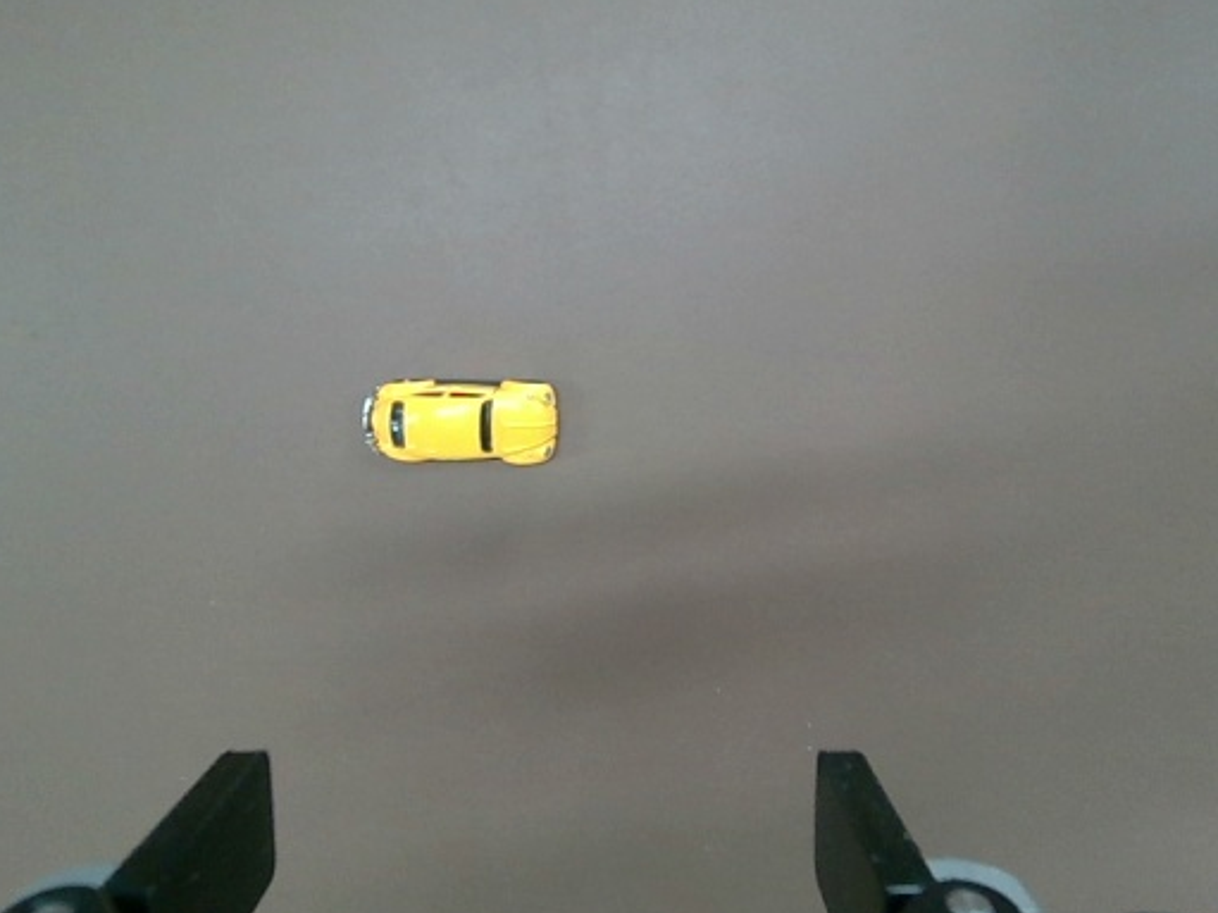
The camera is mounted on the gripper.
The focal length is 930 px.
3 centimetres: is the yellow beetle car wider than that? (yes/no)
yes

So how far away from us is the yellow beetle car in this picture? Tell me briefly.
It's roughly 51.0 centimetres from the lens.

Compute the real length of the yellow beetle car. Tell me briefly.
11.0 centimetres end to end.

